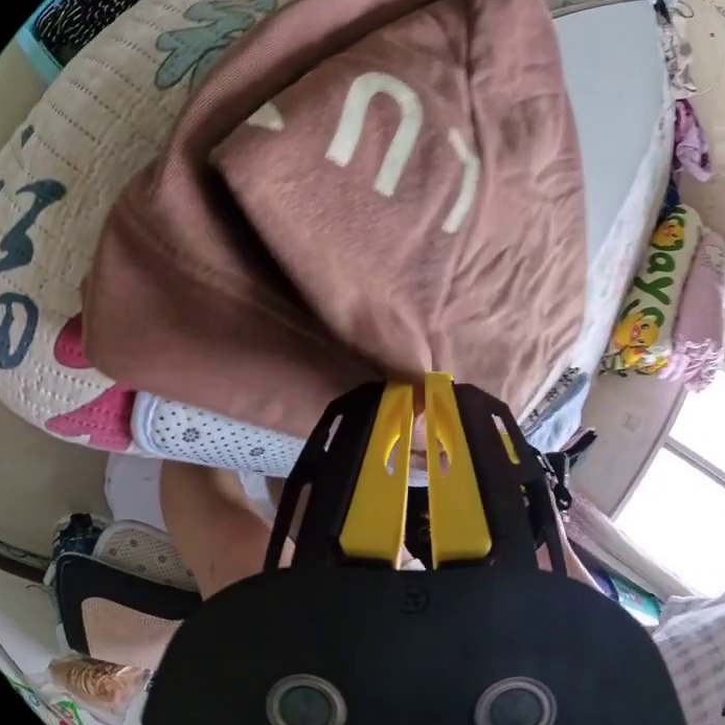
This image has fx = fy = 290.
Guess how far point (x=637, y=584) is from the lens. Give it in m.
0.725 m.
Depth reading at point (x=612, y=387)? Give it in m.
1.289 m.
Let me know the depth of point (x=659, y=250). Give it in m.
0.836 m.
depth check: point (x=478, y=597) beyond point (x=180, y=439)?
Nope.
